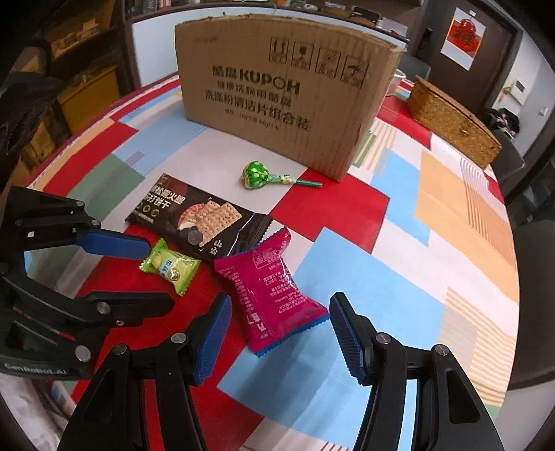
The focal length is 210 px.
(1) From the camera, how far is the spot at (361, 277)? No need to be exact.
Solution: 17 cm
(2) Does the spot at (171, 261) appear closer to the camera than the pink packet seen at (274, 295) in this picture?
Solution: no
(3) I need the depth offset of the spot at (100, 210) relative to the spot at (311, 87), please. No need to be exact.
Solution: 3 cm
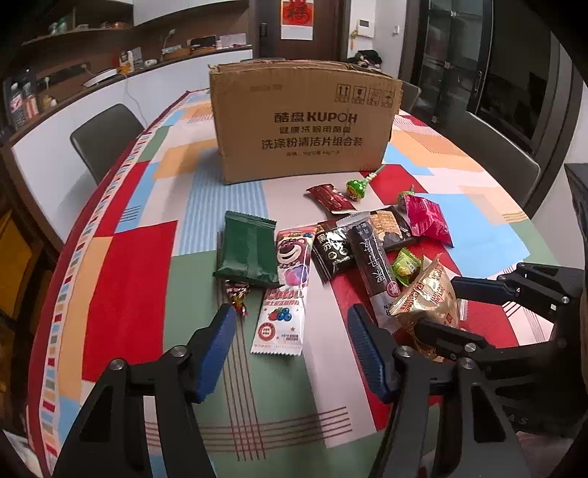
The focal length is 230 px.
(4) From the camera, how far is the dark green packet seen at (249, 250)? No need to be exact.
Solution: 19 cm
(5) Does the spot at (139, 142) appear closer to the camera than the cardboard box seen at (301, 125) in this picture?
Solution: no
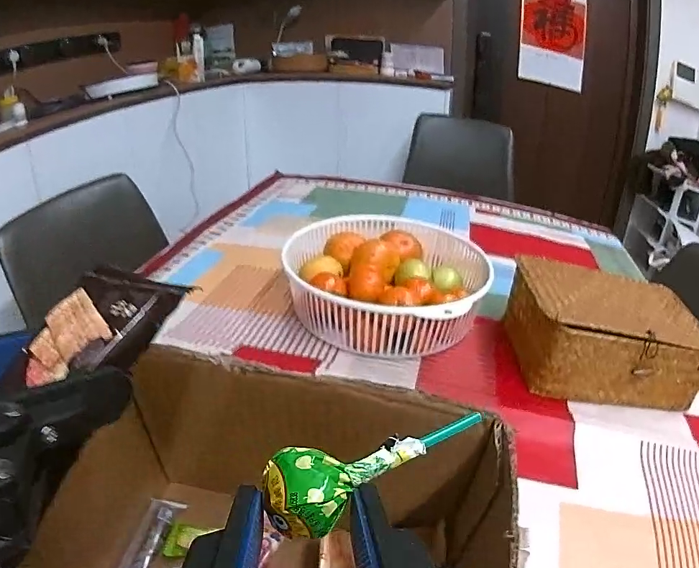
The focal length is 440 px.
(6) From the camera, how far is the dining table seen at (660, 530)? No need to be exact.
Solution: 28 cm
(7) Does the white fruit basket seen at (387, 314) appear closer to the camera than the open cardboard box seen at (229, 408) in this picture?
Solution: no
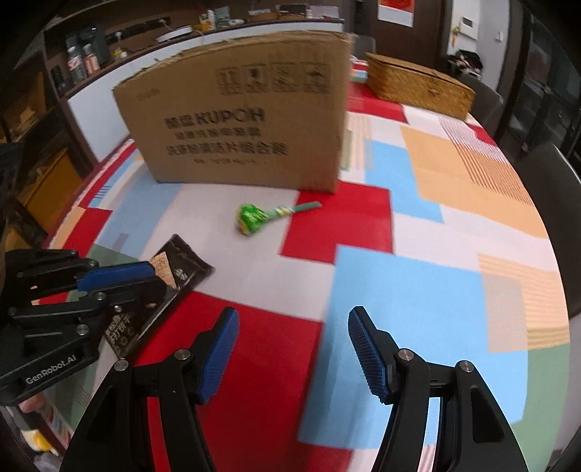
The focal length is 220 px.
(8) From the camera, how far is the wicker basket seen at (417, 85)? No need to be exact.
Solution: 33 cm
(9) Does the patchwork tablecloth seen at (417, 290) appear closer to the camera than the spot at (121, 225) in this picture?
Solution: yes
